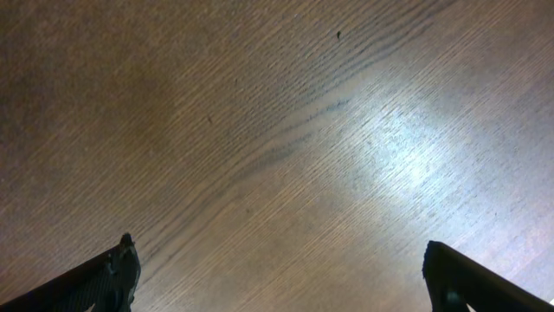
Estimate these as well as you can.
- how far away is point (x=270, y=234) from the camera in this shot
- 0.208 metres
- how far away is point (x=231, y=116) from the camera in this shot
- 0.174 metres
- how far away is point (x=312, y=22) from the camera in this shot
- 0.168 metres
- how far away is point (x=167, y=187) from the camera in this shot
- 0.179 metres
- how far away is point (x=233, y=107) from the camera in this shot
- 0.173 metres
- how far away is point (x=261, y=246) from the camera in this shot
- 0.210 metres
